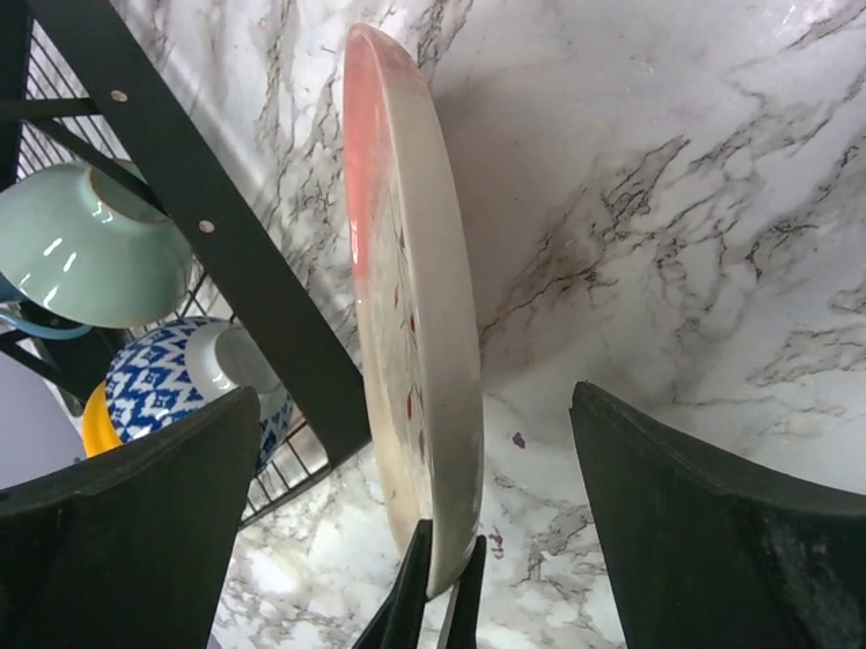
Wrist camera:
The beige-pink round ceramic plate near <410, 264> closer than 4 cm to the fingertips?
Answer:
no
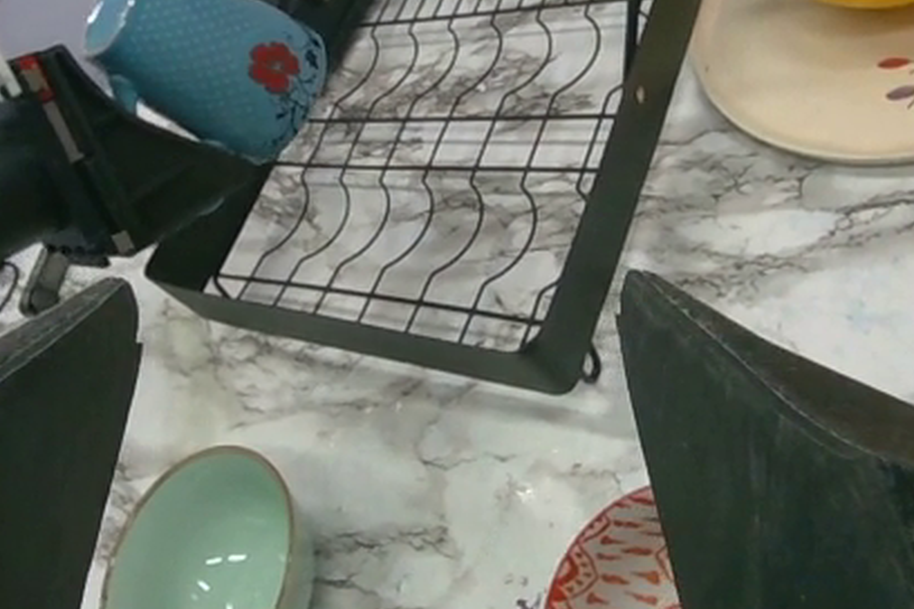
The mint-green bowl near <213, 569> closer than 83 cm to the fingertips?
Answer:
yes
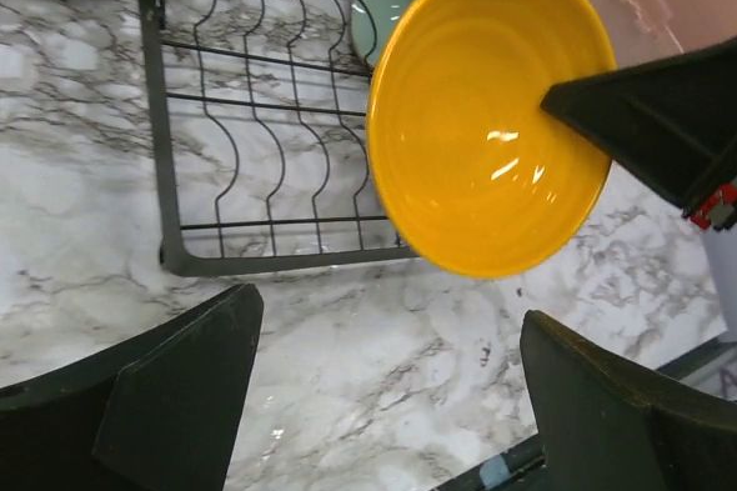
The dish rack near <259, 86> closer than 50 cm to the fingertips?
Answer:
yes
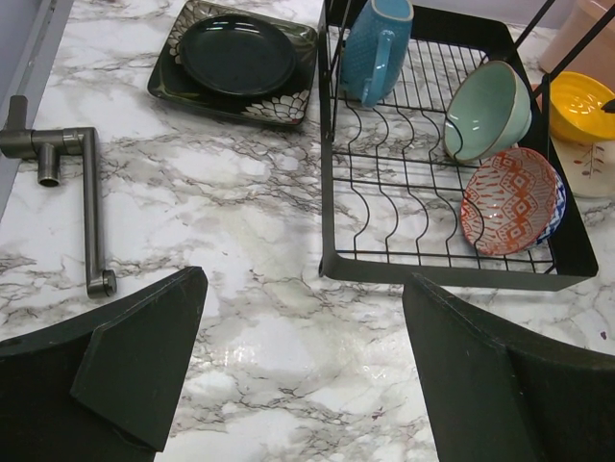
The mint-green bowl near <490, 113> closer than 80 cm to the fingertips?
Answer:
yes
